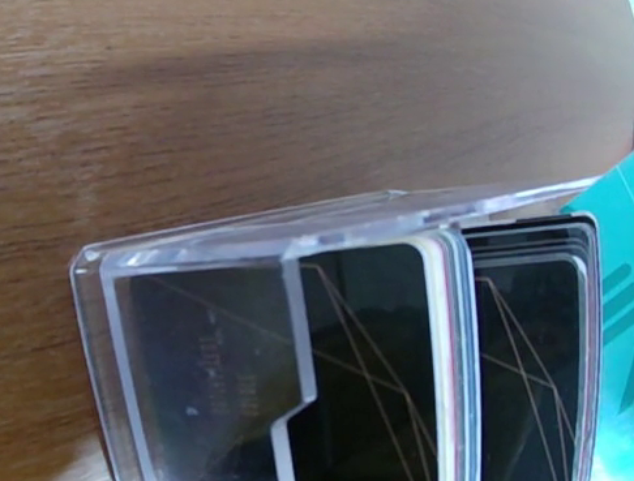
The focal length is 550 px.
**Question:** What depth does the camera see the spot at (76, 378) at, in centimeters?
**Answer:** 9.8

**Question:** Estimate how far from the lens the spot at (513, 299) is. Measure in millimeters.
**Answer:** 91

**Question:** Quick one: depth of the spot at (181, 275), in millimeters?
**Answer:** 94

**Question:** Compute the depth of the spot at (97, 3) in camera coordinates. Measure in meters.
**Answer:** 0.102

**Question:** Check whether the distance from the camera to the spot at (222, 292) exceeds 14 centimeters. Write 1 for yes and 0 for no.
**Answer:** 0

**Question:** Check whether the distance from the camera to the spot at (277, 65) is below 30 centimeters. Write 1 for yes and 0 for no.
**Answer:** 1

